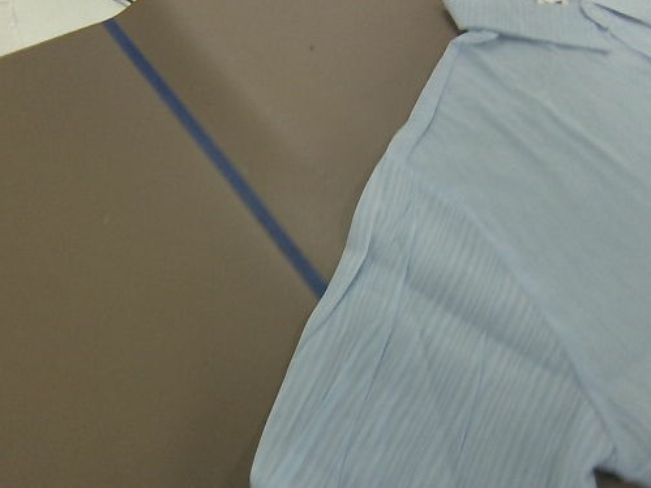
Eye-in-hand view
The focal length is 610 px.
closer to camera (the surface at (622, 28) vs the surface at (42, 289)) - the surface at (42, 289)
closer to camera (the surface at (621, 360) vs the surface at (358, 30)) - the surface at (621, 360)
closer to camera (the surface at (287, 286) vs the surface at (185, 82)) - the surface at (287, 286)
